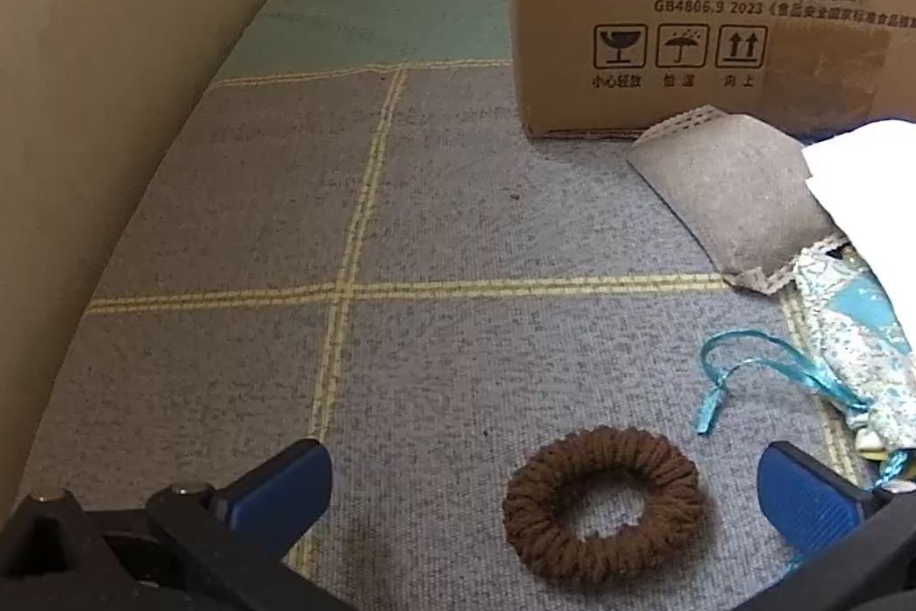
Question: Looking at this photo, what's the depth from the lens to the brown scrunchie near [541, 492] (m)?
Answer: 0.146

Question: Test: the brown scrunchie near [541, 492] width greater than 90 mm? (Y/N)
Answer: N

